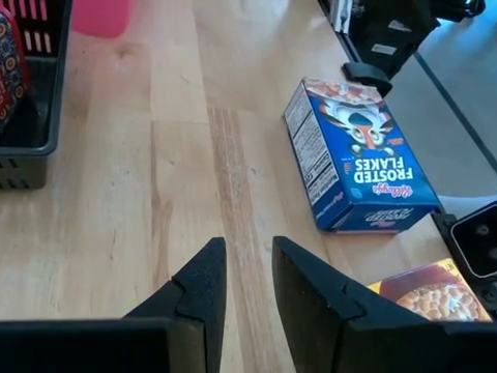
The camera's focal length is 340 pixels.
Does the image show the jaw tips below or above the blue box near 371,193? below
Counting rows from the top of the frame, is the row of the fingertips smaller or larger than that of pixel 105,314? smaller
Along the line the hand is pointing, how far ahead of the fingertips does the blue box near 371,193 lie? roughly 4.2 inches
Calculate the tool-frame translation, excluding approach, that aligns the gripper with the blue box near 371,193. right 3.6 inches / down 0.8 inches
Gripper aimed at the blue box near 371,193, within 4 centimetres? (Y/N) N
